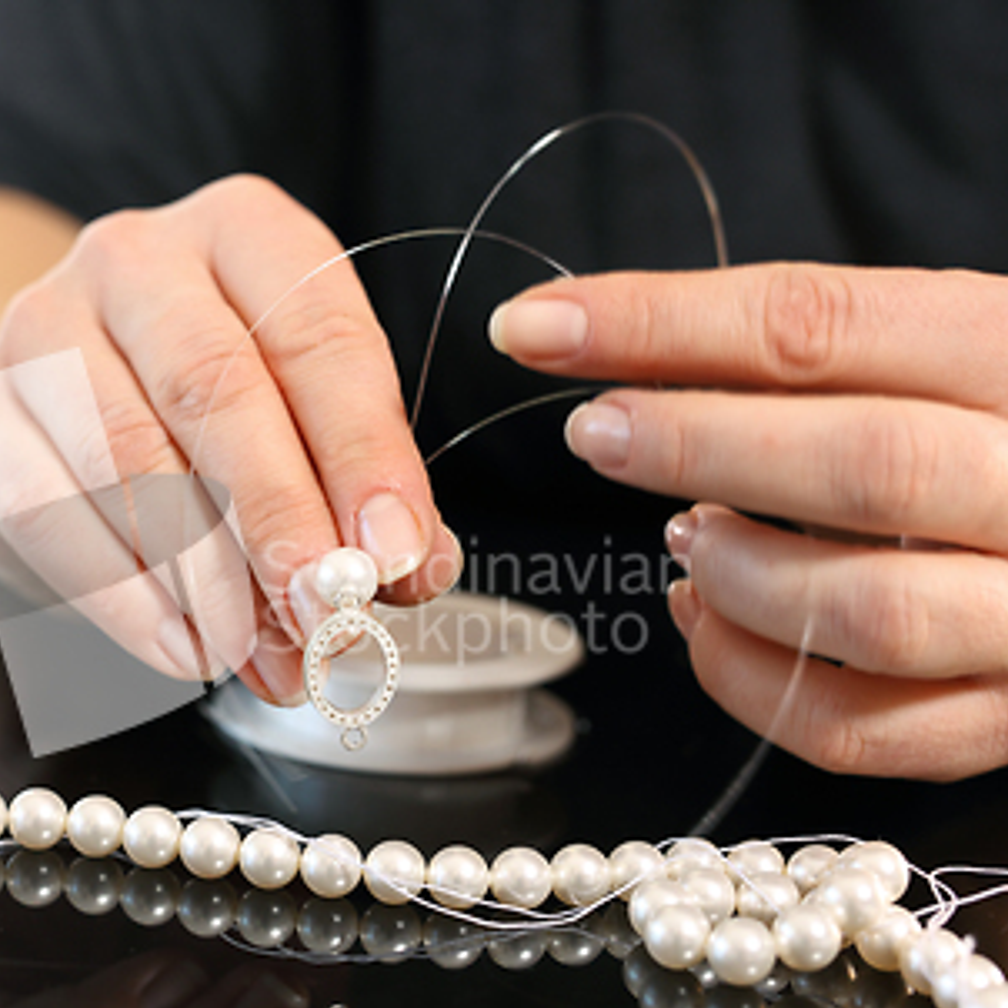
the pearl earring near [348, 619] breadth (mm):
13
the pearl earring near [348, 619] distance from lens (mm):
280
the pearl earring near [348, 619] major axis length (mm):
29
